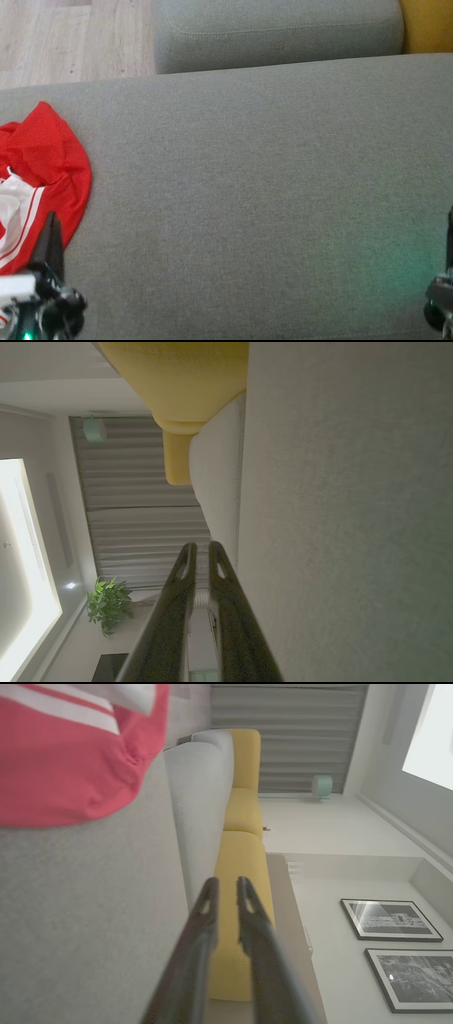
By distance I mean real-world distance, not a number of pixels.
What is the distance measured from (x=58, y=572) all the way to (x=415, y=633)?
3975mm

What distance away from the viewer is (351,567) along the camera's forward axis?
0.16 m

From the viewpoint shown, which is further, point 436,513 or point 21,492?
point 21,492

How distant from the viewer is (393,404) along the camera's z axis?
0.427 feet

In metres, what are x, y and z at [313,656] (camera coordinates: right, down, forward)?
(0.074, 0.122, 0.194)

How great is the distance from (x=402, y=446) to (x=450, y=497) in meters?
0.03

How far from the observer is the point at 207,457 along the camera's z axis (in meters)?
1.05

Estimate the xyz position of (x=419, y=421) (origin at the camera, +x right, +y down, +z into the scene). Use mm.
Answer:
(89, -42, 118)

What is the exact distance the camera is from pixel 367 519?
147mm

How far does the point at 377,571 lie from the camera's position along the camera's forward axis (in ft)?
0.46

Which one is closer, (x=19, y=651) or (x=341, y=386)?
(x=341, y=386)

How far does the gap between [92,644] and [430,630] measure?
3727 mm

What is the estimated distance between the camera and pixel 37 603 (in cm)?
254.3

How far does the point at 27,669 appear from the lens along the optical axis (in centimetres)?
213.2

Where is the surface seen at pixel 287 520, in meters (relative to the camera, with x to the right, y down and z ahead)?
(0.059, 0.009, 0.234)

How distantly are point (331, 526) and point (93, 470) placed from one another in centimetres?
403.1

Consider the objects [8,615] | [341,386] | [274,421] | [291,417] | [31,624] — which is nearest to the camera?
[341,386]

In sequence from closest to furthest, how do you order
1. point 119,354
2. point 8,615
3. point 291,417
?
1. point 291,417
2. point 119,354
3. point 8,615

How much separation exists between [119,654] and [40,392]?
115.77 inches

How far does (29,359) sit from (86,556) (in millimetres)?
3066

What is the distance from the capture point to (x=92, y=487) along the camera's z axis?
11.683 feet

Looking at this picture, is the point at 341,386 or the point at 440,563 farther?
the point at 341,386

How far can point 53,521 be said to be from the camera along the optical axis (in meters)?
3.08
